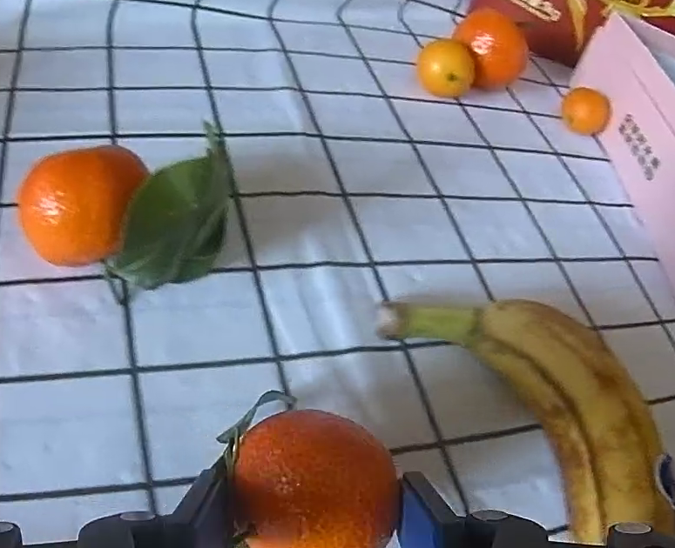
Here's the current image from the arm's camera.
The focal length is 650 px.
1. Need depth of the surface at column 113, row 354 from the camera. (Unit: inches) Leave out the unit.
7.8
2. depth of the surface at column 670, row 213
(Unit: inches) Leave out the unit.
12.3
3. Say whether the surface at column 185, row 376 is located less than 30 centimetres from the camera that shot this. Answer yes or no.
Yes
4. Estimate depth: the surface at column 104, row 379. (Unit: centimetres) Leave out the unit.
19.2
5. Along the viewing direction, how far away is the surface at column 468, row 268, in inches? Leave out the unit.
10.6
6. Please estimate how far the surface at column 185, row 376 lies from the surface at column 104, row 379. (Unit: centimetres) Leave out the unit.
2.6
